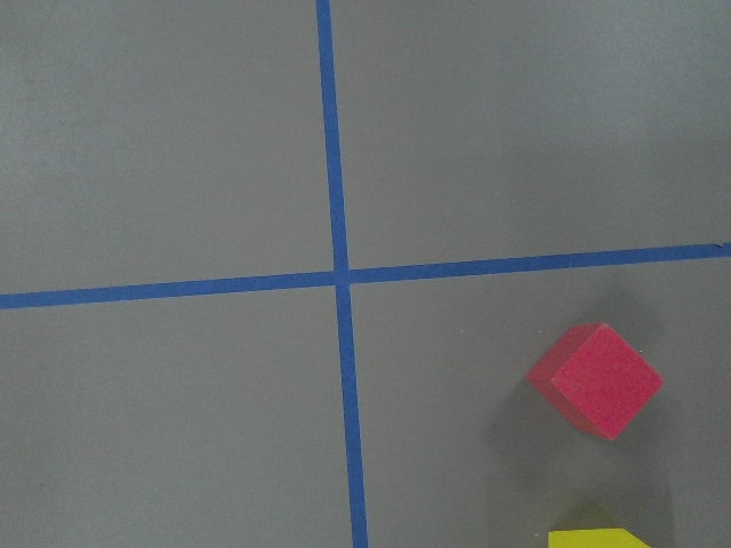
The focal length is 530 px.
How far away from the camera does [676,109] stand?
384mm

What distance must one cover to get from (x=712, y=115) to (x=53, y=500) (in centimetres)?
53.3

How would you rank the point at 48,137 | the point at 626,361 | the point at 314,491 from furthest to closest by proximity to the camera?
the point at 48,137 → the point at 314,491 → the point at 626,361

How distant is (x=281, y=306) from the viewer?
14.43 inches

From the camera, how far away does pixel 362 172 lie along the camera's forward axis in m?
0.377

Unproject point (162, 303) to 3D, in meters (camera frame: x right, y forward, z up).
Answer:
(-0.140, 0.366, -0.019)

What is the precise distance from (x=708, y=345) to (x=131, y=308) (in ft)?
1.312

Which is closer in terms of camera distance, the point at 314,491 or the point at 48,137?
the point at 314,491

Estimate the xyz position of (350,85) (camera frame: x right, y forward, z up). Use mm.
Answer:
(-11, 383, 138)

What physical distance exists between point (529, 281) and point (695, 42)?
219 millimetres

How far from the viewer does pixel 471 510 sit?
353mm

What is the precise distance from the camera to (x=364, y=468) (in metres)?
0.355

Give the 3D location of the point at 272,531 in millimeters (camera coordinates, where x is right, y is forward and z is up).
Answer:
(-62, 350, -169)

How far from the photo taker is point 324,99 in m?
0.382

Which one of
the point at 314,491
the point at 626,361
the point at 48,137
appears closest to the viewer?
the point at 626,361

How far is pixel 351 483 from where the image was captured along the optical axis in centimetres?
35.4

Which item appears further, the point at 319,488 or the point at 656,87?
the point at 656,87

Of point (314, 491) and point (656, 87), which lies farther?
point (656, 87)

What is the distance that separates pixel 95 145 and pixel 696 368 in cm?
44.9

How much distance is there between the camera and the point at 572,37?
0.389m

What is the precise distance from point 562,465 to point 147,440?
0.279m

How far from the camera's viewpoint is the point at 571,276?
0.371 meters

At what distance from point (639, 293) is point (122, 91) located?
1.293 feet
